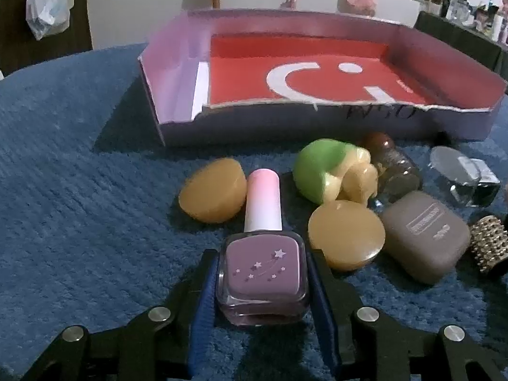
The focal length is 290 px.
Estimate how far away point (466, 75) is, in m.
0.254
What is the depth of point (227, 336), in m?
0.108
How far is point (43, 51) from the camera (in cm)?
81.0
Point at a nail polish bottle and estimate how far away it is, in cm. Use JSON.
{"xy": [263, 279], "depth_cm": 10.6}
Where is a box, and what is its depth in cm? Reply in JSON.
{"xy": [179, 103], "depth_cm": 25.7}
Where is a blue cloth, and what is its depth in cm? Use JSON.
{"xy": [41, 184], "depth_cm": 16.9}
